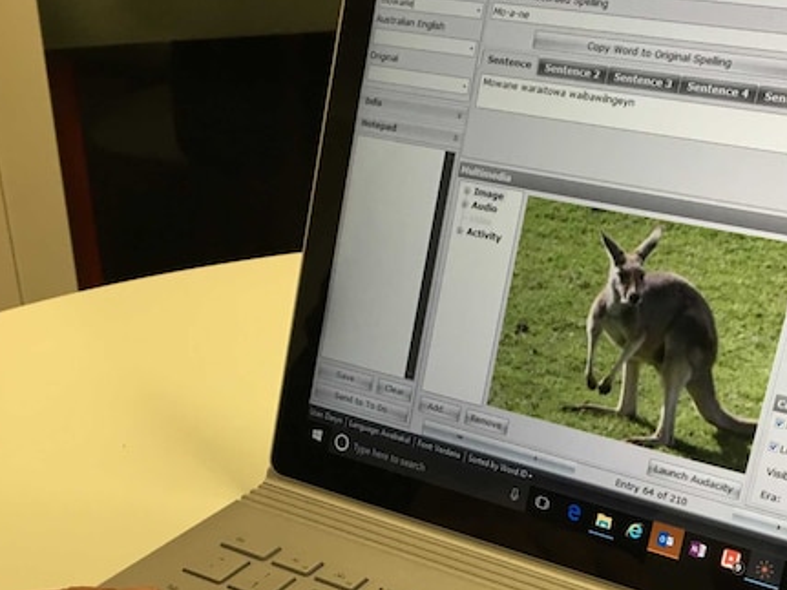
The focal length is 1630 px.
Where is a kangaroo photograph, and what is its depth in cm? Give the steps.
Pixel: (643, 327)
Edge pixels: (508, 302), (771, 353)
Size in pixels = √((771 − 508)² + (353 − 302)²) = 268 px
Actual size ≈ 8.4 cm
Depth = focal length × actual size / size in pixels = 1630 × 8.4 / 268 = 51.1 cm
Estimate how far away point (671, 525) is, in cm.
51.1
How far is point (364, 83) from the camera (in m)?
0.549
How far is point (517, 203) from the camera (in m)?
0.525
